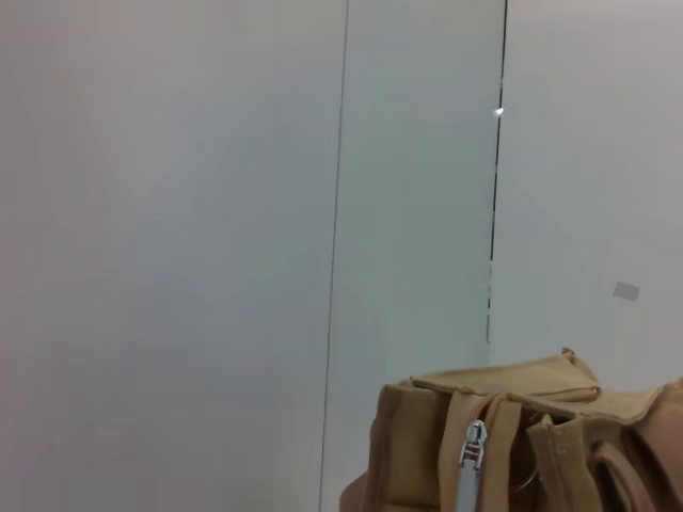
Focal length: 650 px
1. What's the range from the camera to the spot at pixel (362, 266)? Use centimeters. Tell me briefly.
74.6 cm from the camera.
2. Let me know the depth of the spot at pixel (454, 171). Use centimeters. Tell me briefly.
It's roughly 92.0 cm from the lens.
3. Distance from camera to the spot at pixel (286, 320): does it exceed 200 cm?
no
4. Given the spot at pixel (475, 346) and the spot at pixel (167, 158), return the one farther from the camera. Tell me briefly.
The spot at pixel (475, 346), by depth.
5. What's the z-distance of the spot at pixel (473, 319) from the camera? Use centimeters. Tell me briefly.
It's roughly 98.1 cm from the lens.
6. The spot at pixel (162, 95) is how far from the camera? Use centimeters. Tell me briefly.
About 52.3 cm.
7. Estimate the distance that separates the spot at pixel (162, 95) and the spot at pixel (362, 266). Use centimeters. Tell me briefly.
Just about 31.3 cm.
